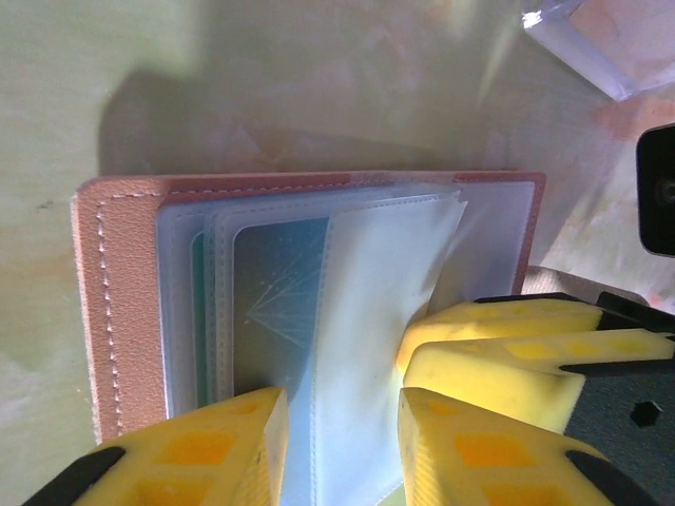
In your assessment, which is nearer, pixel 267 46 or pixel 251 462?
pixel 251 462

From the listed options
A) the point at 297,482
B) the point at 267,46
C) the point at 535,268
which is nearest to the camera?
the point at 267,46

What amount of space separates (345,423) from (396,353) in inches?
1.00

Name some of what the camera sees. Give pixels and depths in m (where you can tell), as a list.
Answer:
- clear sleeve (380, 285)
- card holder (116, 317): 0.076 m

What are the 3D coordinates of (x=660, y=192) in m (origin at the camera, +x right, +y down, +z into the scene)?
(0.111, -0.021, 0.141)

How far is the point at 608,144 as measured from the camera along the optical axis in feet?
0.698

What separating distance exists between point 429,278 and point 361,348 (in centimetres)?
3.1

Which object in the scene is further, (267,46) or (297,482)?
(297,482)

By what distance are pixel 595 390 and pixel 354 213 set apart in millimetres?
64

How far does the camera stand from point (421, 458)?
7.2 cm

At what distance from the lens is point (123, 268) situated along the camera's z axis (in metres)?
0.074

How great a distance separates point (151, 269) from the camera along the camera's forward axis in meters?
0.076

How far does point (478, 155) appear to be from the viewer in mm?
141

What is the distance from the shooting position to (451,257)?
0.469ft

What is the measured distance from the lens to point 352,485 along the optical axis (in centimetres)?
13.4

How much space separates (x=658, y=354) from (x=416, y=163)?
76 millimetres

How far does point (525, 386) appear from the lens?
0.090m

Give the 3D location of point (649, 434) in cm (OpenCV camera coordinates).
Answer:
(6.7, 3.9, 8.8)
